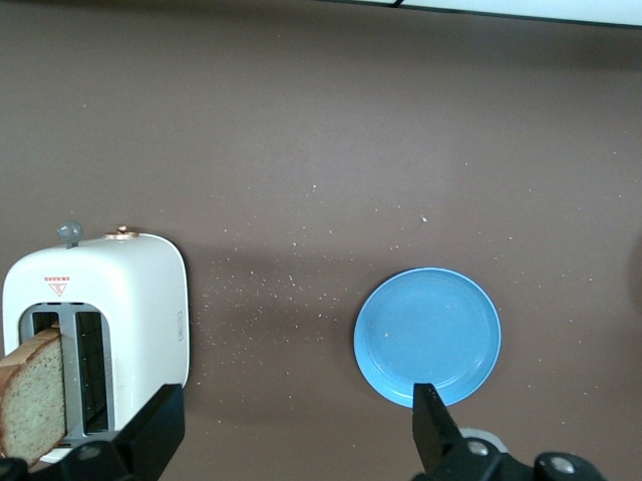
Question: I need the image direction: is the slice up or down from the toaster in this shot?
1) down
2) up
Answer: 1)

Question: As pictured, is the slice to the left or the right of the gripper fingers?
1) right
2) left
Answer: 2)

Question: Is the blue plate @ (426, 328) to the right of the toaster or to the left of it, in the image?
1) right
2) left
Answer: 1)

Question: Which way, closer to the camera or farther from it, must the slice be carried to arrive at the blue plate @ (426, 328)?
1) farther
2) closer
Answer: 1)

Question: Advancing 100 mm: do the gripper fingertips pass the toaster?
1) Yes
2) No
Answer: 2)

